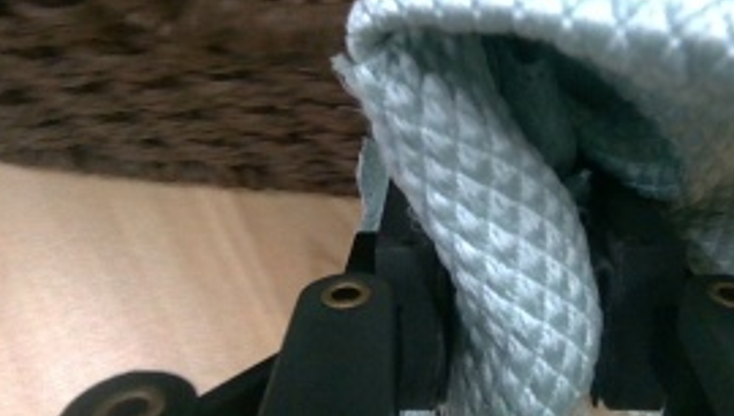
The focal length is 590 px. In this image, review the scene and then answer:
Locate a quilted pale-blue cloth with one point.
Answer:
(691,72)

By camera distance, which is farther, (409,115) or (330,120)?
(330,120)

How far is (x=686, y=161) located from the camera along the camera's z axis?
0.076 m

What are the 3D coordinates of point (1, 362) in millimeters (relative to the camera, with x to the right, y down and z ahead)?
(-88, 37, 160)

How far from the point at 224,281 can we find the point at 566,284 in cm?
10.8

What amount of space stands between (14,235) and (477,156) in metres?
0.148

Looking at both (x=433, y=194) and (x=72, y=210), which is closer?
(x=433, y=194)

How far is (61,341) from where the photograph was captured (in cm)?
15.9

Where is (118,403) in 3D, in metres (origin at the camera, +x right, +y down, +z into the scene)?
(-0.024, 0.019, 0.063)

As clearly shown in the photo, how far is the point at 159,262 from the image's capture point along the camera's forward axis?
0.162 metres

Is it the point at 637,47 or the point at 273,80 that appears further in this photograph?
the point at 273,80

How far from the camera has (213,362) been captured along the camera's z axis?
151mm

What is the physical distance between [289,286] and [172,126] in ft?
0.157

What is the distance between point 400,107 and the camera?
0.220ft

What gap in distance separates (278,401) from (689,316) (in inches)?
1.81

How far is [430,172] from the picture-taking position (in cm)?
6.9

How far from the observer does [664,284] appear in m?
0.070

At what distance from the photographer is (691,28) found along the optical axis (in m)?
0.050
